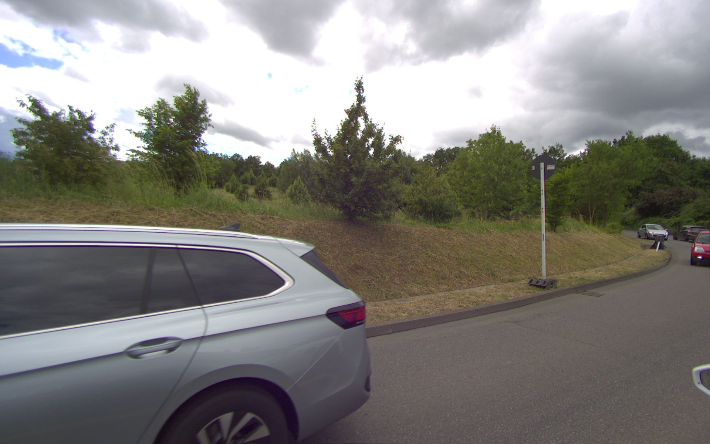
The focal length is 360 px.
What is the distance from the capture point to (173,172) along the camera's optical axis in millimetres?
10017

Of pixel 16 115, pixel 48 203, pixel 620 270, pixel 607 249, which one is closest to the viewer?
pixel 48 203

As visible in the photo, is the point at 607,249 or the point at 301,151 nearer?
the point at 607,249

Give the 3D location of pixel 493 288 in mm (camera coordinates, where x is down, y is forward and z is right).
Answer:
(1344, 7932, 2962)

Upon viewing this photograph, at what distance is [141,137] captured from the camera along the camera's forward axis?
964cm

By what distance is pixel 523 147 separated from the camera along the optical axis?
189ft

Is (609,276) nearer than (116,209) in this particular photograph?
No

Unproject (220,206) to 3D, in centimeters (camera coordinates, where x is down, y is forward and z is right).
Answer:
(-38, 803, -303)

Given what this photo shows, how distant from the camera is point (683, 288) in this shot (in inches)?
367

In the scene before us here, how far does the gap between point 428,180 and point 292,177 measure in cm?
6134

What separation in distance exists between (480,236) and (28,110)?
38.7ft

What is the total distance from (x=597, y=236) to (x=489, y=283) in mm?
13705

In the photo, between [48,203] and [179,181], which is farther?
[179,181]

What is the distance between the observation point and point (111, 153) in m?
8.19

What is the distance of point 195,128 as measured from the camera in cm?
1028

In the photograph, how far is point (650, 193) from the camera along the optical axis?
5267 cm

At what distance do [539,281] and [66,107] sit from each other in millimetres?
11209

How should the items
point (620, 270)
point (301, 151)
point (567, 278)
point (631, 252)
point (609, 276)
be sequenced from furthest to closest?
point (301, 151) > point (631, 252) > point (620, 270) > point (609, 276) > point (567, 278)

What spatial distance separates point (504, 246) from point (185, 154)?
10.1m

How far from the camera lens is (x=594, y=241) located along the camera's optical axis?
17.1 metres

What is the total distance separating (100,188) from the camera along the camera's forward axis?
23.8 ft

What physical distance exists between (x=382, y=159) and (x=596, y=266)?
874 centimetres

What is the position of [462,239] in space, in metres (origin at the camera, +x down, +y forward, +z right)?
(0.44, 11.14, 3.20)
